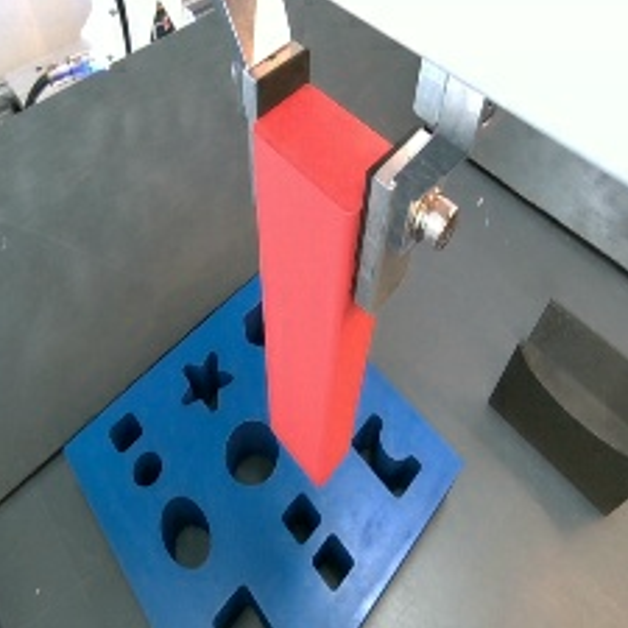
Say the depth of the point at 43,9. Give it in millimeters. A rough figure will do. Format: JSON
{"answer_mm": 744}
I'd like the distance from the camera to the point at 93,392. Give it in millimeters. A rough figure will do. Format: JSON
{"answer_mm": 401}
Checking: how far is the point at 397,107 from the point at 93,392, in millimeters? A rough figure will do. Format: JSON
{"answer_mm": 496}
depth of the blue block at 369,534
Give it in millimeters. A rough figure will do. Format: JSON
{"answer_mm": 320}
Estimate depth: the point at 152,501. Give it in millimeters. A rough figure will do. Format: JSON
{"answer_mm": 323}
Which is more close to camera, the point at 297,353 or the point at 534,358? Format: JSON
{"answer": "point at 297,353"}
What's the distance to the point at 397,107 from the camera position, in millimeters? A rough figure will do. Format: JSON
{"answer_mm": 644}
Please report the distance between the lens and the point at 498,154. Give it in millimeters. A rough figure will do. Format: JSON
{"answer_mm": 590}
